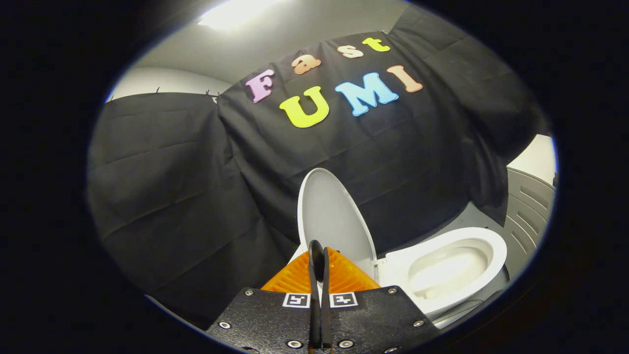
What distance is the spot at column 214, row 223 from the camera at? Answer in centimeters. It's roughly 74cm from the lens.
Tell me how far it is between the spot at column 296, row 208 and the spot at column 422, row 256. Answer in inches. Just about 32in.
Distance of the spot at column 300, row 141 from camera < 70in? yes
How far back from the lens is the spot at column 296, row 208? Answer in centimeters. Estimated at 104cm.
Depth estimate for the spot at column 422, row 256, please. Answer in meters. It's 0.45m away.
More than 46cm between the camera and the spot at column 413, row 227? yes
